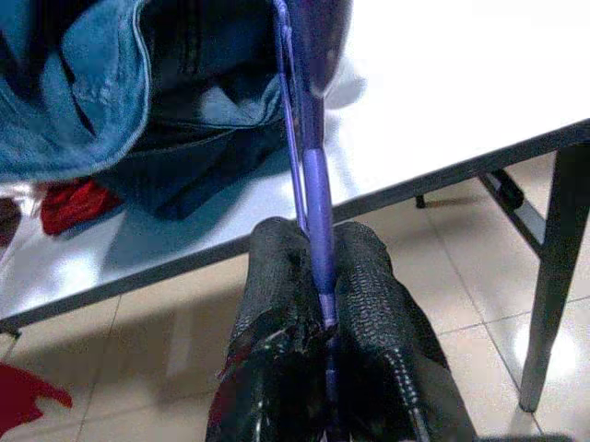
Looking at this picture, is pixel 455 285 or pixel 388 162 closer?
pixel 388 162

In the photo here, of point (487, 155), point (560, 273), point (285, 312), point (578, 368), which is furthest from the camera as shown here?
point (578, 368)

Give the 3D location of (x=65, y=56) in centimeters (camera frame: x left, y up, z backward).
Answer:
(12.3, 8.6, -19.9)

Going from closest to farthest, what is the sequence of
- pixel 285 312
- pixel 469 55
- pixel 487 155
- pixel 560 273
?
pixel 285 312
pixel 487 155
pixel 469 55
pixel 560 273

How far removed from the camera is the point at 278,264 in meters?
0.07

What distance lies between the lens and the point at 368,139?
0.913 feet

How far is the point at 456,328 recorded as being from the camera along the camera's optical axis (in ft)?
2.72

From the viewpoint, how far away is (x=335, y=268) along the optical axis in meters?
0.07

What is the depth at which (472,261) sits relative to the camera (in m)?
0.91

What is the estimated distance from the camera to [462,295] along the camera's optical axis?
871mm

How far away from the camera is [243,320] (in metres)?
0.06

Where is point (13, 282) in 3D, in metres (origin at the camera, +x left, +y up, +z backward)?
(0.232, -0.054, -0.306)

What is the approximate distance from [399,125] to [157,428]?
36.83 inches

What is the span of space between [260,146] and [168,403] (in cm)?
86.6

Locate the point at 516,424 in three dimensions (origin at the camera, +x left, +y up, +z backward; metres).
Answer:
(-0.414, -0.387, -0.692)

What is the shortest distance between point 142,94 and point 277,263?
0.14 meters

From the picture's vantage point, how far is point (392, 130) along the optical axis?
10.85 inches

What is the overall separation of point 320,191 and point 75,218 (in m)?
0.32

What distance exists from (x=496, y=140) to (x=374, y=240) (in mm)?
193

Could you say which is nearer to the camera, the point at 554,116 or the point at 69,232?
the point at 554,116

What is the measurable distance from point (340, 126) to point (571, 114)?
5.97 inches

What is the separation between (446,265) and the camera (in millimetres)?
927

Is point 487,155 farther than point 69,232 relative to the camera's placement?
No
